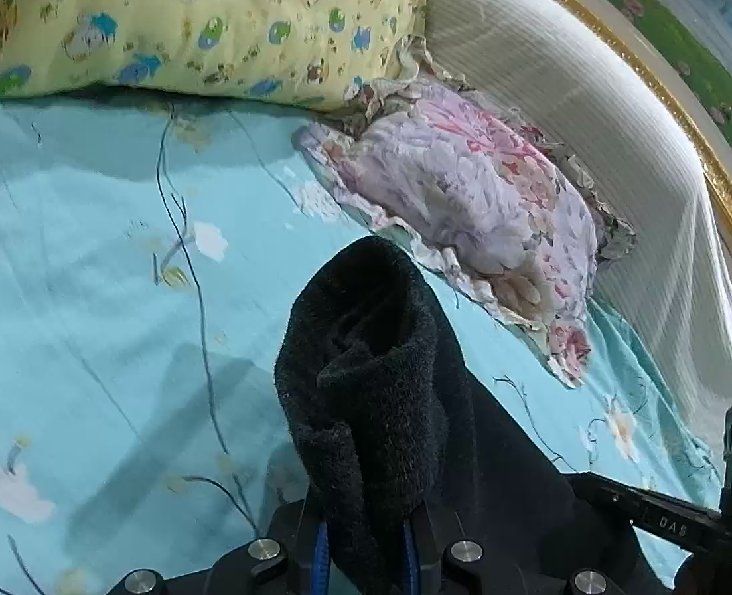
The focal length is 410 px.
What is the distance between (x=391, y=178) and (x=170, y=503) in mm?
373

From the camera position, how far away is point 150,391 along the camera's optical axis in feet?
0.517

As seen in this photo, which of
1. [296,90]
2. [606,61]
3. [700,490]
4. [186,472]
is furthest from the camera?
[700,490]

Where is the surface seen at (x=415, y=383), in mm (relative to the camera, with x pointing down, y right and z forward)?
(20, 12, 96)

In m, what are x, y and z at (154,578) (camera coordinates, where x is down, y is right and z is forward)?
(0.051, -0.041, 0.056)

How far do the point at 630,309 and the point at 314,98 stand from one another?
57.9 cm

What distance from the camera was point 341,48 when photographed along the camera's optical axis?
36.9cm

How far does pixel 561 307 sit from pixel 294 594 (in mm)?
505

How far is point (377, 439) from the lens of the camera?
3.62 inches

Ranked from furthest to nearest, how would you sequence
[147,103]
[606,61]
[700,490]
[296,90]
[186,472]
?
1. [700,490]
2. [606,61]
3. [296,90]
4. [147,103]
5. [186,472]

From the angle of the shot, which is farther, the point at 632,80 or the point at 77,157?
the point at 632,80

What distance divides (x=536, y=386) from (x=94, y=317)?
41.1 centimetres

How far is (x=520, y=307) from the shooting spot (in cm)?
47.7

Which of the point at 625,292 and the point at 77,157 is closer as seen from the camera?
the point at 77,157

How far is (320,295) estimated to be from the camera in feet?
0.405

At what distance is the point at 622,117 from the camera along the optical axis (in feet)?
1.558

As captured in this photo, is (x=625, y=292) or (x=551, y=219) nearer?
(x=551, y=219)

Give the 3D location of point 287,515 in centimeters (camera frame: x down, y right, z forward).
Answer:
(5.1, -1.9, 8.6)

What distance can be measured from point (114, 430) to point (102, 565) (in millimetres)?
55

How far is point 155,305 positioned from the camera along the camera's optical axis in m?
0.187

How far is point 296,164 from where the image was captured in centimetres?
37.3

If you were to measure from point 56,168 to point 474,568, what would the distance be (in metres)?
0.250

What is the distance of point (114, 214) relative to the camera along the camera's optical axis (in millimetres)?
194
